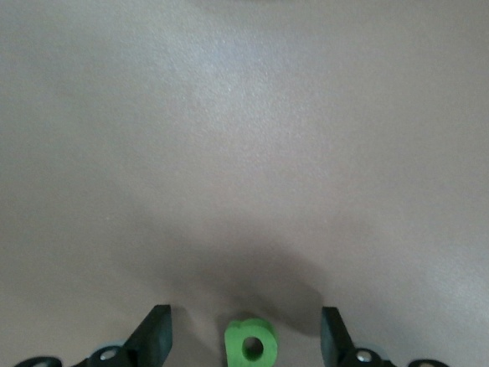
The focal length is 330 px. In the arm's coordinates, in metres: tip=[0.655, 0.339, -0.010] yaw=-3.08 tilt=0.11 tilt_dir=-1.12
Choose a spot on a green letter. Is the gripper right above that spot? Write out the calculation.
Green letter: at (249, 354)
Spot straight below the gripper: (248, 320)
Error right in the image ~ 0.001 m
Error up in the image ~ -0.013 m
Image right, in the arm's axes = (cos(yaw), sin(yaw)) = (cos(-3.08), sin(-3.08)) = (-0.998, -0.062)
Image up, in the arm's axes = (-sin(yaw), cos(yaw)) = (0.062, -0.998)
Move = error right * image right + error up * image up = 0.001 * (-0.998, -0.062) + (-0.013) * (0.062, -0.998) = (-0.002, 0.013) m
Goal = tip + move = (0.655, 0.339) + (-0.002, 0.013) = (0.653, 0.352) m
Distance to move = sqrt((-0.002)**2 + 0.013**2) = 0.013 m
Lined up (within 0.02 m)? 0.013 < 0.02, so yes
